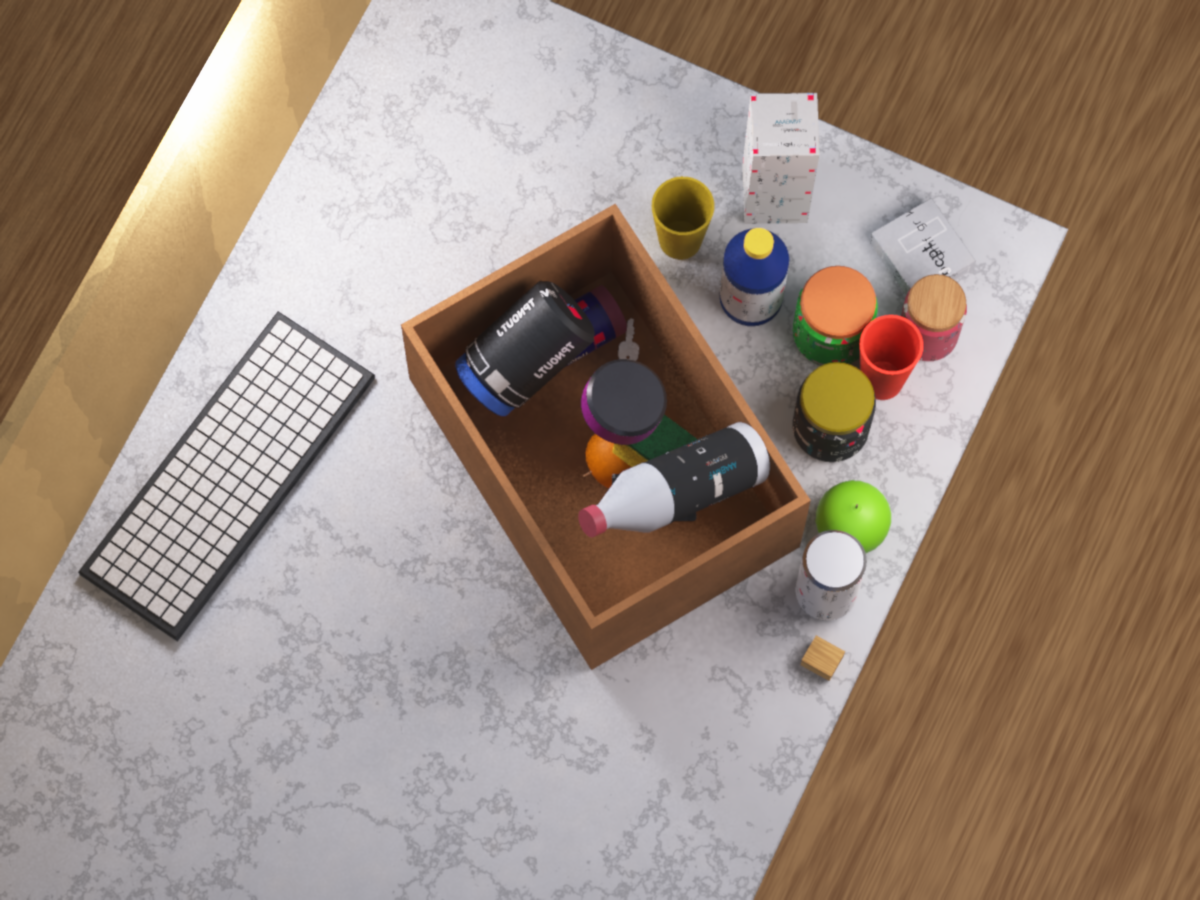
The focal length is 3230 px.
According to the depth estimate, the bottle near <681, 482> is 324 cm from the camera.
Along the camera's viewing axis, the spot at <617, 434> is 332 cm out.
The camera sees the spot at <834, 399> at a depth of 338 cm.
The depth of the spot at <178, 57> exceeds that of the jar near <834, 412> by 121 cm.
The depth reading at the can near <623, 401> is 333 cm.
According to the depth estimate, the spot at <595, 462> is 340 cm from the camera.
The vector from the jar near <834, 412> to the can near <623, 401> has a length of 23 cm.
